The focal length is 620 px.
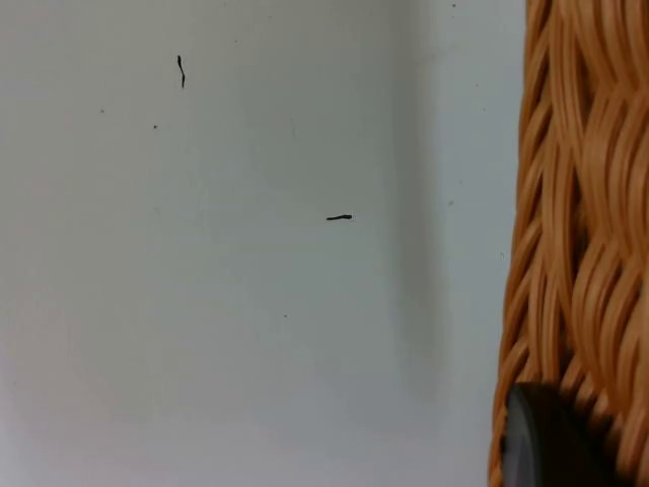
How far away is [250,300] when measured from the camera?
302mm

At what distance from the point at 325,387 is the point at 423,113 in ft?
0.51

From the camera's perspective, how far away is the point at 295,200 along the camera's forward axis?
30.6 cm

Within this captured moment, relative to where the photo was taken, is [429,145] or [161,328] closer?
[161,328]

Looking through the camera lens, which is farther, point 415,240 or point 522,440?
point 415,240

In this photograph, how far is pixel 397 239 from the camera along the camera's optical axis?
1.097 feet

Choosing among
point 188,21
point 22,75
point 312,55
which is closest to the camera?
point 22,75

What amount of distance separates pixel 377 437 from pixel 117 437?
0.14 m

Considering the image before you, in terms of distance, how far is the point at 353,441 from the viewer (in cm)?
33.5

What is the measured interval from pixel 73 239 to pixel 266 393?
0.12m

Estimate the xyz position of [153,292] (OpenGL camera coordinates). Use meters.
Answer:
(-0.079, -0.017, -0.281)

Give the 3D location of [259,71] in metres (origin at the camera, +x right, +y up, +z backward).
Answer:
(-0.032, 0.086, -0.292)

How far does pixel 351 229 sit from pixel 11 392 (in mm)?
171

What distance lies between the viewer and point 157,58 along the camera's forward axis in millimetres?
272

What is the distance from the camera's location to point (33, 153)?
25.5 cm

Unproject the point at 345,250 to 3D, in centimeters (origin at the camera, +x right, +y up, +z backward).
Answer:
(0.9, 0.3, -32.1)

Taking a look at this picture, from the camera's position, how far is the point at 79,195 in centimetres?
26.4

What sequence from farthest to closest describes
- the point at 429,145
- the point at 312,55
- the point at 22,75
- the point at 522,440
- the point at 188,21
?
1. the point at 429,145
2. the point at 312,55
3. the point at 188,21
4. the point at 22,75
5. the point at 522,440

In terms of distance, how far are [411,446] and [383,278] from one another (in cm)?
9.9

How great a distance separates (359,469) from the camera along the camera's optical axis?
0.34 metres

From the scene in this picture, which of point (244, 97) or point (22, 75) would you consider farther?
point (244, 97)

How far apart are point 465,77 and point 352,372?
172 mm

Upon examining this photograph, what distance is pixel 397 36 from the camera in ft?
1.06
